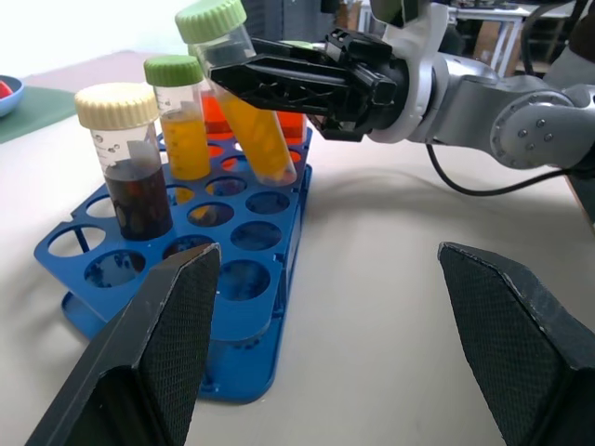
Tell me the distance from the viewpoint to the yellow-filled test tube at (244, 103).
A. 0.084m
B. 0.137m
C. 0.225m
C
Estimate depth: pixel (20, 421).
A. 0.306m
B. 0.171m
B
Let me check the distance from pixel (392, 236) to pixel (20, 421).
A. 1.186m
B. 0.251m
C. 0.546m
B
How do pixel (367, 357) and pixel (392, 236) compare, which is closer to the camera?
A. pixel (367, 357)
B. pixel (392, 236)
A
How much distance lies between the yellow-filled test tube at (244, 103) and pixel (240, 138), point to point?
0.028m
